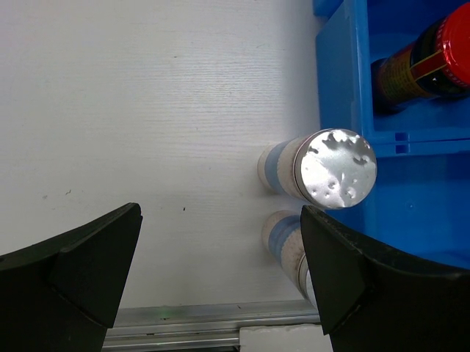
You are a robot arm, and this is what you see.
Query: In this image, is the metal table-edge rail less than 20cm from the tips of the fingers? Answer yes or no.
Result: No
